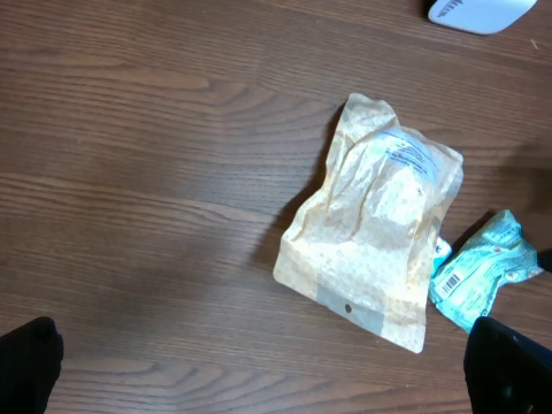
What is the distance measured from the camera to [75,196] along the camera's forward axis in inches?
13.35

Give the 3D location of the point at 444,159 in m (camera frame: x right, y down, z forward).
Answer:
(0.169, -0.048, 0.392)

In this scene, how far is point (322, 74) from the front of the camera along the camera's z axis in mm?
395

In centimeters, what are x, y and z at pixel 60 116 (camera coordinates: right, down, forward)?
(-20.5, -8.6, 33.7)

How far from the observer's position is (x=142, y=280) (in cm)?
35.1

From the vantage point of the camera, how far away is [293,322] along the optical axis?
38.3cm

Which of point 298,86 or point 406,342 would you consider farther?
point 298,86

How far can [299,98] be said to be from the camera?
0.389 metres

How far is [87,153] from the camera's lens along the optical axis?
0.342 metres

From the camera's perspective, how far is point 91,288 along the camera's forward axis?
0.341 m

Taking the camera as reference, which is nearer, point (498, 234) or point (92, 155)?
point (92, 155)

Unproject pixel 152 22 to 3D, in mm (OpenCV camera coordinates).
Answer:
(-122, -182, 358)

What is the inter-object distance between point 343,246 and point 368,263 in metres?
0.028

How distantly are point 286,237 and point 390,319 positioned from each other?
0.387 feet

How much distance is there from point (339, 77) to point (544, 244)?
0.302 meters

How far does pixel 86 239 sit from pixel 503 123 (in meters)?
0.463

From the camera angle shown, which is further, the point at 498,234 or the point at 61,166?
the point at 498,234

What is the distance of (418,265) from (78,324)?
32.5cm

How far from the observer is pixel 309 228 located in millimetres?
342

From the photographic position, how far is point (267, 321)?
0.377 metres

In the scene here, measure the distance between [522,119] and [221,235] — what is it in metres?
0.366
